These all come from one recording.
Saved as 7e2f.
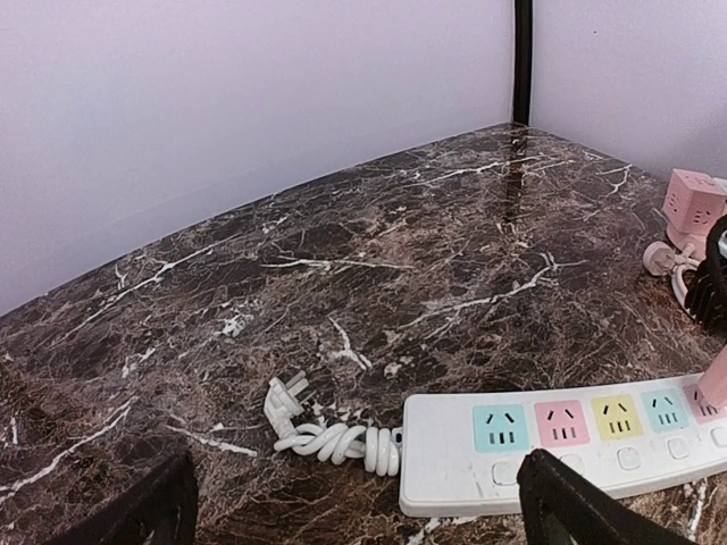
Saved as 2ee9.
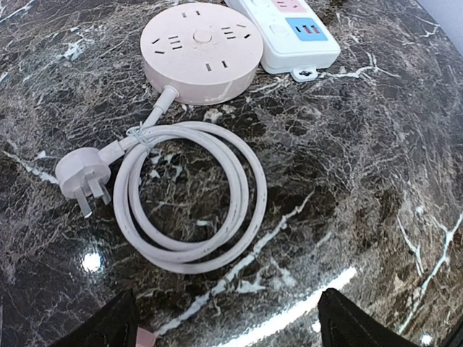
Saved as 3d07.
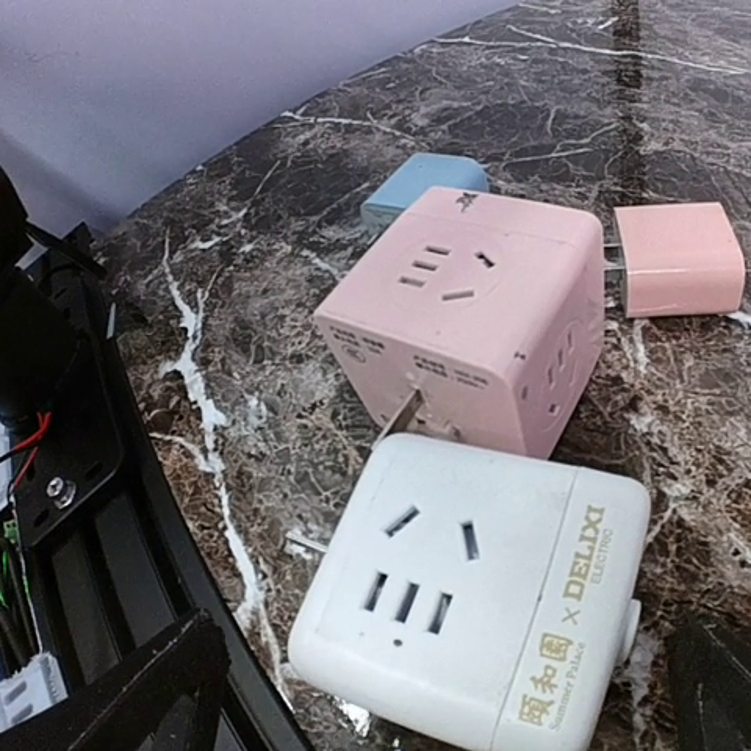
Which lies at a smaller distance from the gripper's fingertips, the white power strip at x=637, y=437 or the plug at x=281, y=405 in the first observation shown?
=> The plug
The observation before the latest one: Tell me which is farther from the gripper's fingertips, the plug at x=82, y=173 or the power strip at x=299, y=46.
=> The power strip
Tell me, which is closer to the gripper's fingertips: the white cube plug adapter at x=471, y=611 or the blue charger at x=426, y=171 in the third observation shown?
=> The white cube plug adapter
